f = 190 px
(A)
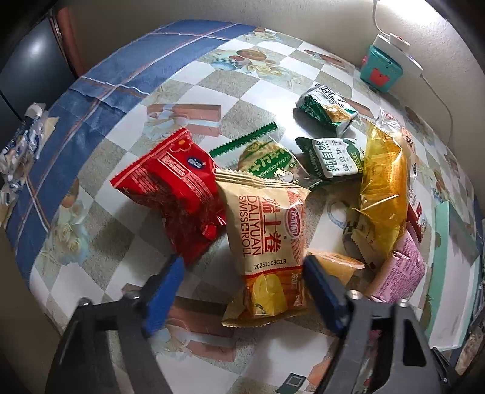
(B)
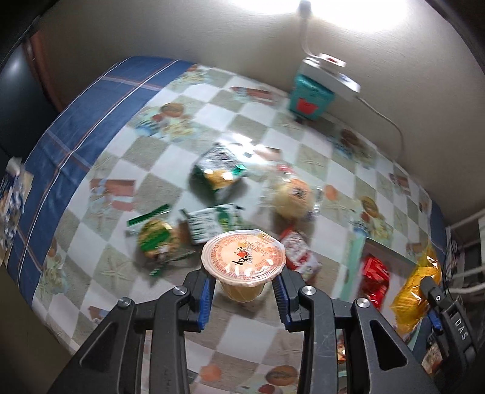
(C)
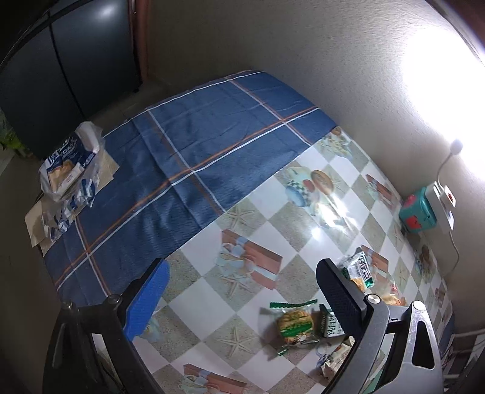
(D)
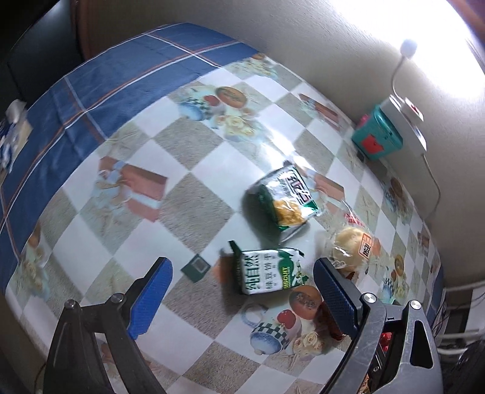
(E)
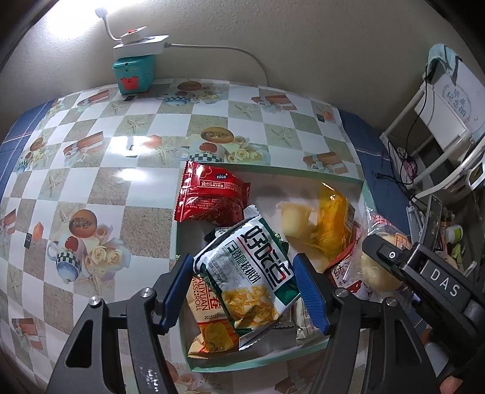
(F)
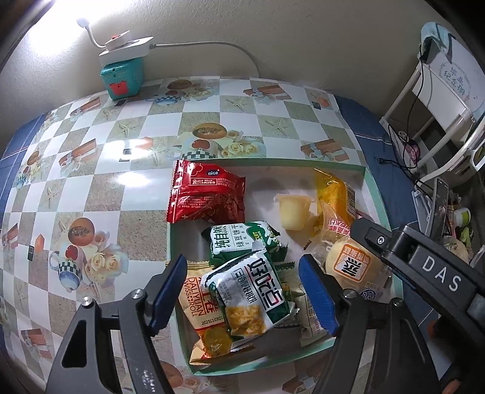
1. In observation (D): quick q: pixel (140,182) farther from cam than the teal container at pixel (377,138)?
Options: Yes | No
No
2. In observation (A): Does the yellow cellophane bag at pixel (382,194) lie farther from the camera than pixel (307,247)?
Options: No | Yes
No
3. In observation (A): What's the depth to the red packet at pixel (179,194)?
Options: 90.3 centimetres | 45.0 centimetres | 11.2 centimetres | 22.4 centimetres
11.2 centimetres
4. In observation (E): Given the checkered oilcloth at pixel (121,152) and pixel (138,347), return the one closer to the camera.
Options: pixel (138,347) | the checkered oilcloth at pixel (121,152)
pixel (138,347)
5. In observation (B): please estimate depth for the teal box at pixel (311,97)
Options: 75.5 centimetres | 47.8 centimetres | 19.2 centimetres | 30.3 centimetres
30.3 centimetres
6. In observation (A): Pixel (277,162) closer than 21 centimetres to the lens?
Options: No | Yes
Yes
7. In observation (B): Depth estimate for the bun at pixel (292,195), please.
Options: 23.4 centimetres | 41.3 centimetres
23.4 centimetres
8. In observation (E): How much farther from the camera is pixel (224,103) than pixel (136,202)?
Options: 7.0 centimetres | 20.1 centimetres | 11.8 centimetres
11.8 centimetres
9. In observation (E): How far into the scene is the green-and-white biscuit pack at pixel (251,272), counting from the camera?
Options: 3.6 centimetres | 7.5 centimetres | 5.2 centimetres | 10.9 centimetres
10.9 centimetres
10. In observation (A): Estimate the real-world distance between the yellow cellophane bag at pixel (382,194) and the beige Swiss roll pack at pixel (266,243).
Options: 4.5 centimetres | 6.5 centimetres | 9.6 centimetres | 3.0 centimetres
9.6 centimetres
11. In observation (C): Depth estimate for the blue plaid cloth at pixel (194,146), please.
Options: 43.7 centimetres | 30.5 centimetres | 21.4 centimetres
30.5 centimetres
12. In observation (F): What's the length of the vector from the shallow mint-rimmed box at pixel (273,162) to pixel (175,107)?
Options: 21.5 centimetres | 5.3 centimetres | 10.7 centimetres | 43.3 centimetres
21.5 centimetres
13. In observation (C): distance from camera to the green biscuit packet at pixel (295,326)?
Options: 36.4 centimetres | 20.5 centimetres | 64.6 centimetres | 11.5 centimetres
20.5 centimetres
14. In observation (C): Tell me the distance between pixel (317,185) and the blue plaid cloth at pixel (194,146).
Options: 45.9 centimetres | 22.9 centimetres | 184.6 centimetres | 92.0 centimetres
22.9 centimetres
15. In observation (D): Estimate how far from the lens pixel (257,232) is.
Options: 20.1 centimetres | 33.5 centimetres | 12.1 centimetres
20.1 centimetres
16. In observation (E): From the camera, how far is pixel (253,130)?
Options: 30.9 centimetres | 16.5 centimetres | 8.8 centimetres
30.9 centimetres
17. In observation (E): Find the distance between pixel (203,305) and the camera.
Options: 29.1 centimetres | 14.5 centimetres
14.5 centimetres
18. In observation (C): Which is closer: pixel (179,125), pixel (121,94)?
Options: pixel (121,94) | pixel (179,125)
pixel (179,125)
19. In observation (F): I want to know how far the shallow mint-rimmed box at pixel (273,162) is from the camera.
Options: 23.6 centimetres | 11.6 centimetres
23.6 centimetres
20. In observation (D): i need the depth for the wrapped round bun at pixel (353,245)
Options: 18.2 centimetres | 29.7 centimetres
18.2 centimetres
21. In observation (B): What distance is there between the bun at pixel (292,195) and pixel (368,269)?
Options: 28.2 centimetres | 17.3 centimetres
17.3 centimetres
